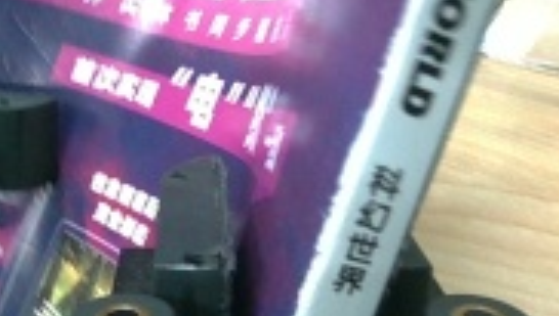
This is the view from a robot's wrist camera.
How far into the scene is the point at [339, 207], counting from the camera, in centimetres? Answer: 6.7 cm
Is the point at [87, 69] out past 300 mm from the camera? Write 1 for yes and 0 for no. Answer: 0
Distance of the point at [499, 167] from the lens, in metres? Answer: 0.255 m
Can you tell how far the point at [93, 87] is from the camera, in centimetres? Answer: 16.0 cm
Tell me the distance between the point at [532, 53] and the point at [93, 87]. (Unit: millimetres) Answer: 201 mm
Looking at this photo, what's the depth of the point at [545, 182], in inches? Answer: 9.6 in
